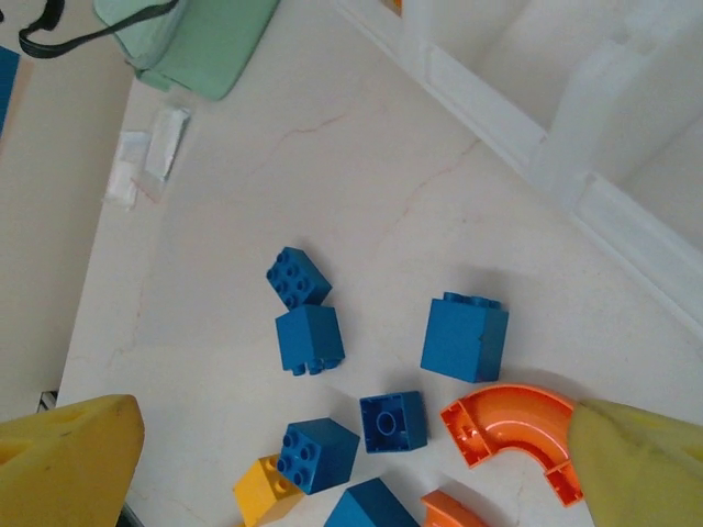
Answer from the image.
<question>At which pixel can you see an orange-red arch, and how far away, in cm?</question>
<answer>(517,423), 21.3 centimetres</answer>
<question>Find the depth of the point at (511,463). Use cm.</question>
<answer>It's about 22.3 centimetres away.</answer>
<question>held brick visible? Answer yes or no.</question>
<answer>No</answer>
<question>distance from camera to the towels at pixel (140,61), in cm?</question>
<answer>This photo doesn't show any towels.</answer>
